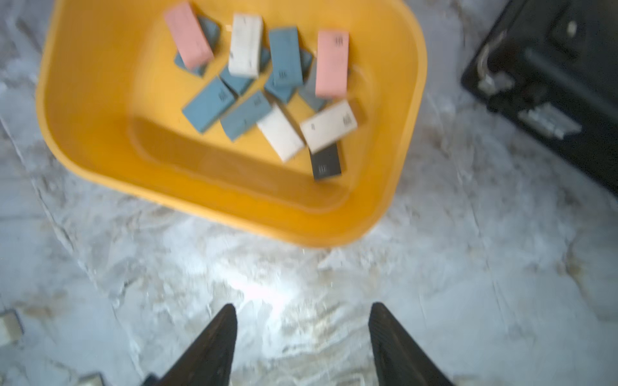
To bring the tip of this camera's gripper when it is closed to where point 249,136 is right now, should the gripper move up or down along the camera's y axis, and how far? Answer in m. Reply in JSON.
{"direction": "up", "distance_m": 0.099}

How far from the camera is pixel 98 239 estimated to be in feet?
0.698

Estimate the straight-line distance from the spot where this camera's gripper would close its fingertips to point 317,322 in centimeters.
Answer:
13.5

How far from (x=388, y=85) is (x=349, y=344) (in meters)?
0.224

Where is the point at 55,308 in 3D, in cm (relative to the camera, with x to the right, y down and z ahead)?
(-24.7, 10.8, 21.6)

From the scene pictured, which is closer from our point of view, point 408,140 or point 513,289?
point 408,140

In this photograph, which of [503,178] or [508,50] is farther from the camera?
[503,178]

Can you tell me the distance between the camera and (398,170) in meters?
0.140

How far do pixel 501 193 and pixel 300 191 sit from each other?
7.47 inches

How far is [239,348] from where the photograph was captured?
21.3cm

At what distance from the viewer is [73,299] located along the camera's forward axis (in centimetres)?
21.5

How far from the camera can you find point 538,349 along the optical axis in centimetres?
20.8

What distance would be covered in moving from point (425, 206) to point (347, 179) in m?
0.079

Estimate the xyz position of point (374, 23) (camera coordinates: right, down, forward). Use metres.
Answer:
(0.050, -0.112, 0.154)

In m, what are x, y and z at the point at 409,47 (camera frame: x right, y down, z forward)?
(0.069, -0.089, 0.144)

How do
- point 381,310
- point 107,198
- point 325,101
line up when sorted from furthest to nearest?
point 107,198, point 325,101, point 381,310

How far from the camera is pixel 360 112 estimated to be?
198 mm

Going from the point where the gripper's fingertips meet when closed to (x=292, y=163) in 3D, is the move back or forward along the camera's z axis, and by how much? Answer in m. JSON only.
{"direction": "forward", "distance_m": 0.107}

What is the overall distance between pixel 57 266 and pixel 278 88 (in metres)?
0.271

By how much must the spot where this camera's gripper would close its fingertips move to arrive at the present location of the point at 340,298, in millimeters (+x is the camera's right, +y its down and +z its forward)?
(35, 46, 115)

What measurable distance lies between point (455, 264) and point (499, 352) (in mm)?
90

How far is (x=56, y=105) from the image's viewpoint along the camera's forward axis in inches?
5.76

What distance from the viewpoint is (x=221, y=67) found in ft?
0.657

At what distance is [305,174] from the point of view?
20.2 cm

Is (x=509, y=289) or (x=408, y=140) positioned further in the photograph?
(x=509, y=289)

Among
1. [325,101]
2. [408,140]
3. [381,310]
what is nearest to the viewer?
[381,310]

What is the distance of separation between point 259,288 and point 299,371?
0.282ft
